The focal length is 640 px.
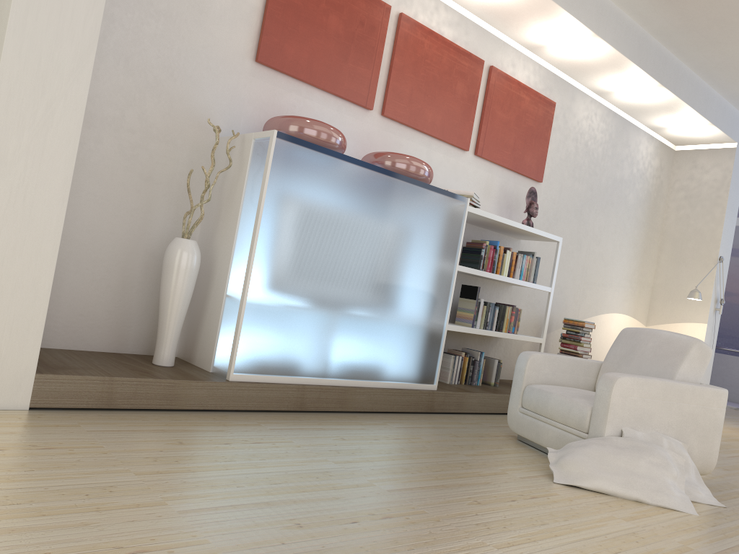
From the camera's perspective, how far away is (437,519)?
2335 mm

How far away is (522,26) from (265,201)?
3.22m

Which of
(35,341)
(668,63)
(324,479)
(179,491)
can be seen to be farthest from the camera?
(668,63)

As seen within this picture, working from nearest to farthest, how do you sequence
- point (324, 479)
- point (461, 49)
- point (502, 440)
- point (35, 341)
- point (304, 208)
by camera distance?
point (324, 479) → point (35, 341) → point (304, 208) → point (502, 440) → point (461, 49)

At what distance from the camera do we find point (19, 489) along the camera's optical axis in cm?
194

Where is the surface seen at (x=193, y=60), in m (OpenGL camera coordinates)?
(-1.06, 1.31, -3.87)

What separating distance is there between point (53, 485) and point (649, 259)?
290 inches

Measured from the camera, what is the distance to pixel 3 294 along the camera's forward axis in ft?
8.86

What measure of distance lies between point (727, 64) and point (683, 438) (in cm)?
438

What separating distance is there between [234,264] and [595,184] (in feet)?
15.3

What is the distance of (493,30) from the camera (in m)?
5.59

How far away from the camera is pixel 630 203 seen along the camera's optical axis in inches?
292

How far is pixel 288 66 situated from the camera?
4258mm

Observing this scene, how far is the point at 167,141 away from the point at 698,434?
3515mm

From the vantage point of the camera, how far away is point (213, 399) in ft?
11.1

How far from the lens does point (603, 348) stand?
7.35 m

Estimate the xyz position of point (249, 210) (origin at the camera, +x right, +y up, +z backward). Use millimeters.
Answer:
(-675, 371, -3594)

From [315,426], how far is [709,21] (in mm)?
4862

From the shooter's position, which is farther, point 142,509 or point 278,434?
point 278,434

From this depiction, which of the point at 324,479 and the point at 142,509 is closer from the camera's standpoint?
the point at 142,509

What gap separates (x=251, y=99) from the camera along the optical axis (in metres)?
4.15

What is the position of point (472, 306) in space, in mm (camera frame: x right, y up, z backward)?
(839, -244, -5224)

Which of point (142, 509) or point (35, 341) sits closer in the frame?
point (142, 509)
